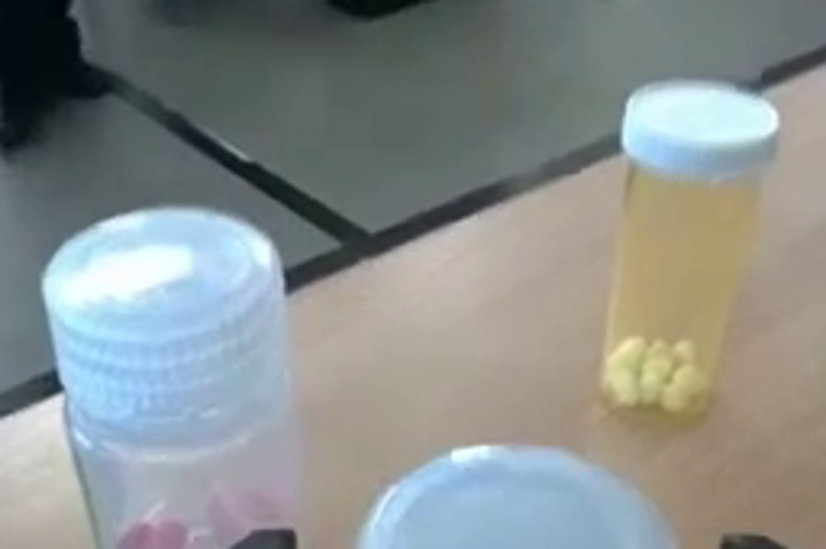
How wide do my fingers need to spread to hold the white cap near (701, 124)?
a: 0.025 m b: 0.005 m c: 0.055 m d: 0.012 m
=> a: 0.025 m
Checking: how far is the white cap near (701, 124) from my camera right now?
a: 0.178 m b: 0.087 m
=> a: 0.178 m
